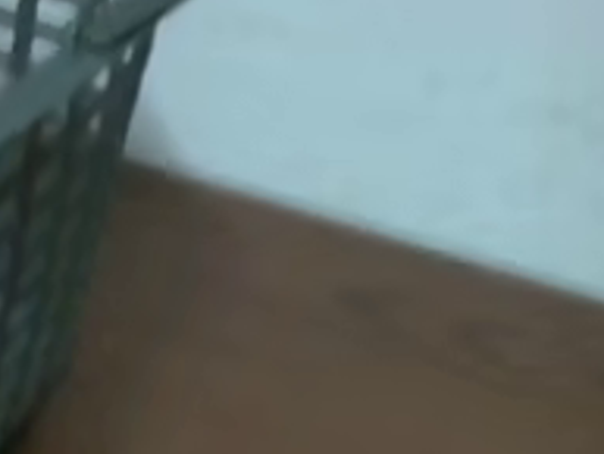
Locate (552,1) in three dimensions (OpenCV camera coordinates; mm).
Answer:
(181, -164, 719)

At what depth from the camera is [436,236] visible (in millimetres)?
839

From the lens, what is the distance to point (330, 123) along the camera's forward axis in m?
0.810

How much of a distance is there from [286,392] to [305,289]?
0.116 m

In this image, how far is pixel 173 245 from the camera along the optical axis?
0.774 meters

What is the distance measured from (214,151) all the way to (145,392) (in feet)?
0.857

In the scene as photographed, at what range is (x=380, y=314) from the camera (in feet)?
2.460

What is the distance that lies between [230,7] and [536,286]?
32.6 centimetres

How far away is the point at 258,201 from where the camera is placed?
33.34 inches

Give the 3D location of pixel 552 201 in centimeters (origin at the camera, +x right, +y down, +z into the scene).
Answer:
(20.1, -2.0, 79.8)

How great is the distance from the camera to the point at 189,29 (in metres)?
0.799

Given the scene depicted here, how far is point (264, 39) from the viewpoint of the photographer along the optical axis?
0.787 metres

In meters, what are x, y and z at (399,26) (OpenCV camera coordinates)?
(0.073, -0.149, 0.757)

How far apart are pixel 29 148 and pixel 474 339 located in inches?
17.11

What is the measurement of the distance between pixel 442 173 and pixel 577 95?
12.6 cm

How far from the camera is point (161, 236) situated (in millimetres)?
778

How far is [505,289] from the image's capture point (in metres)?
0.810

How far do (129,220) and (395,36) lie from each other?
238 mm
